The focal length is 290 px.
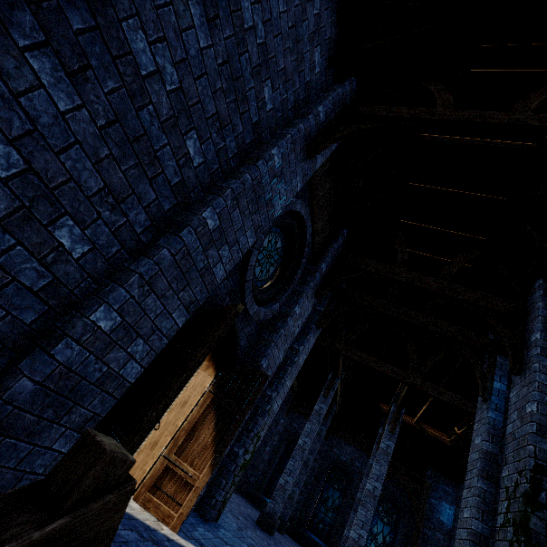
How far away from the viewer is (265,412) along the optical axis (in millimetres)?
7417

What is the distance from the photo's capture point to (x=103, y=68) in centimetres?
214

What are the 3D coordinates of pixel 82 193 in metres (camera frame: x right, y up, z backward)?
(-1.55, 0.65, -2.30)

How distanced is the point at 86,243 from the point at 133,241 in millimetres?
452

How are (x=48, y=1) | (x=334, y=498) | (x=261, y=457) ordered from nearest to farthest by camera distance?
(x=48, y=1) → (x=334, y=498) → (x=261, y=457)

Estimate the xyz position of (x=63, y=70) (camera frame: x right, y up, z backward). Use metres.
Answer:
(-1.45, 1.41, -1.94)

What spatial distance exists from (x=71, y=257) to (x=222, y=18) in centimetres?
279

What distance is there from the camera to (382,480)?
11.7 m

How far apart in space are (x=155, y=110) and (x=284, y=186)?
2287 millimetres

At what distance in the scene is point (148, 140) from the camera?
2.63m

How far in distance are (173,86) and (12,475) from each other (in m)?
3.55

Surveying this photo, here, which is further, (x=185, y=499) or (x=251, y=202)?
(x=185, y=499)

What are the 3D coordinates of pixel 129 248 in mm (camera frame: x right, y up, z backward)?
(-1427, 251, -2838)

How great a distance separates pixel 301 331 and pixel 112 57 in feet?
25.0

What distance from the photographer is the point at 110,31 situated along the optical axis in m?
2.10

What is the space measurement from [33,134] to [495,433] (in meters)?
9.10

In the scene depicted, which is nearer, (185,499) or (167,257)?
(167,257)

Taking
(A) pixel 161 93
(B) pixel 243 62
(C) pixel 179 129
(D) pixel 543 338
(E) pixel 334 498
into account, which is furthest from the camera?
(E) pixel 334 498

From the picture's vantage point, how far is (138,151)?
2.59 metres

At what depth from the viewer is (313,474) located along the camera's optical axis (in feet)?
60.6

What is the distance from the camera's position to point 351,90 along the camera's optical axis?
5560 millimetres

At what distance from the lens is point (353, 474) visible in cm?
1827

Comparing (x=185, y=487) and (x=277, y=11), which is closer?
(x=277, y=11)
